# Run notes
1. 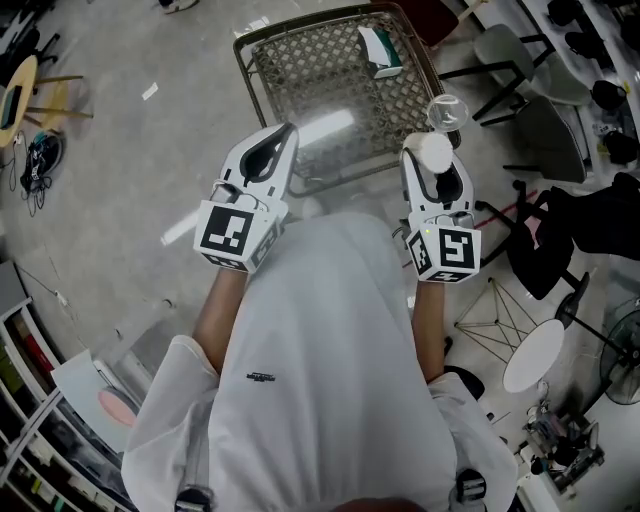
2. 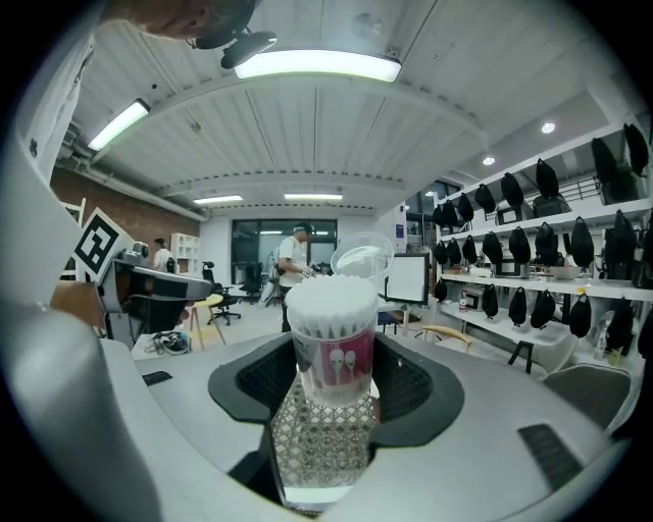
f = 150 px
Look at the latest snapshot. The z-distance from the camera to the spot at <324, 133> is 1.69 m.
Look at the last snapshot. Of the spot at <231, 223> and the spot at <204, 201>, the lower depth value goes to the spot at <204, 201>.
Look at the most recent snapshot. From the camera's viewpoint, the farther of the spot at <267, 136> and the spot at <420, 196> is the spot at <420, 196>.
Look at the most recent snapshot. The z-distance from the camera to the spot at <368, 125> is 1.54 m.
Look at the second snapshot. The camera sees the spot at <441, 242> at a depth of 1.46 m.
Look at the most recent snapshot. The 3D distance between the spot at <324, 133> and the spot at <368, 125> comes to 0.57 m.
